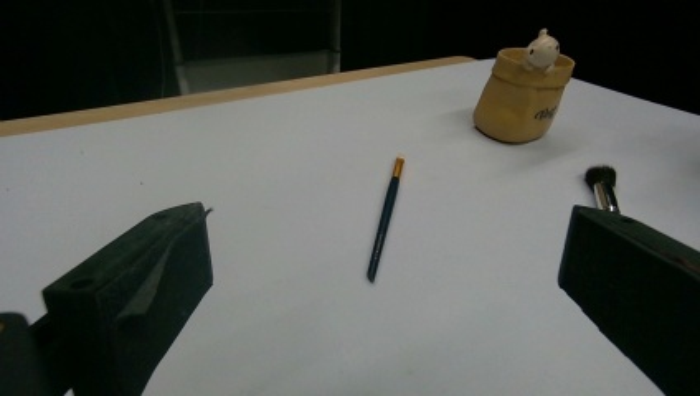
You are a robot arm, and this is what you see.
Tell me the distance between the camera and pixel <573, 154>.
A: 36 cm B: 21 cm
A

Could you estimate how far pixel <370, 279> is from the camera?
A: 21 cm B: 11 cm C: 42 cm
A

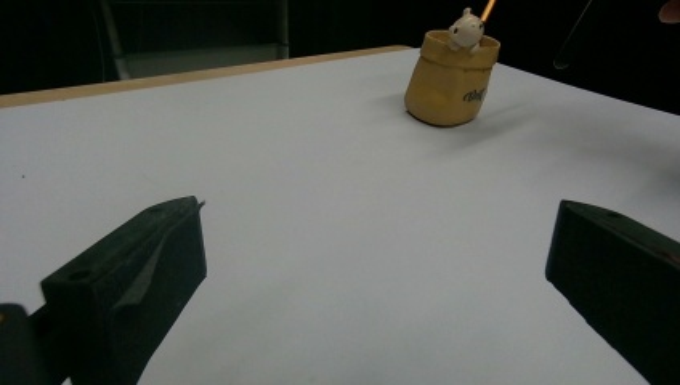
Tell me the distance between the camera and pixel <520, 124>.
A: 38 cm B: 19 cm C: 5 cm D: 10 cm
A

Could you estimate how far pixel <449, 268> is from the camera?
A: 20 cm B: 44 cm C: 4 cm D: 9 cm
A

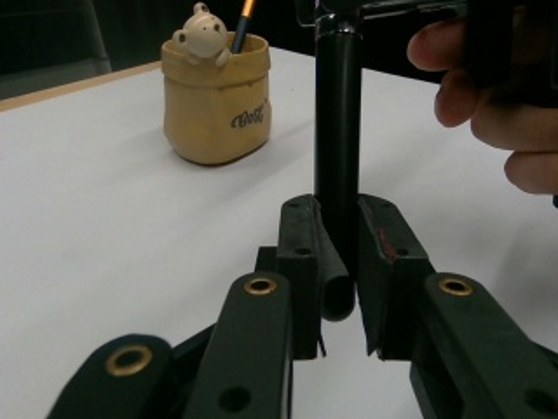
Tell me the distance between the camera and pixel <403, 123>.
A: 25 cm B: 50 cm C: 35 cm D: 70 cm
C

Could you estimate how far pixel <325, 369> is from the camera?
A: 16 cm B: 34 cm
A

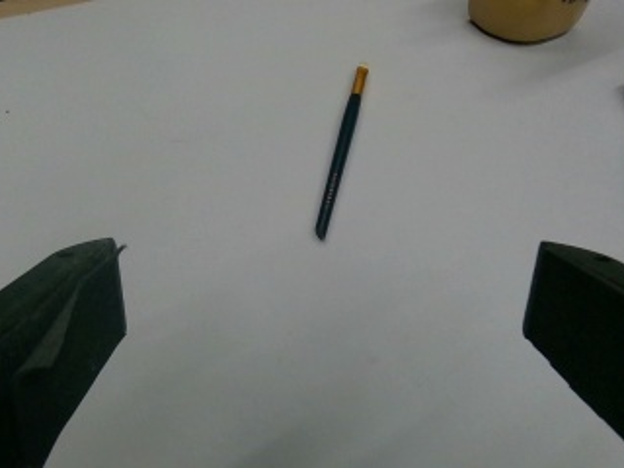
Tell me the distance between the camera and pixel <523, 348>.
A: 4 cm B: 33 cm C: 16 cm D: 8 cm
C

Could you estimate how far pixel <541, 172> is from the camera?
A: 39 cm B: 23 cm
B

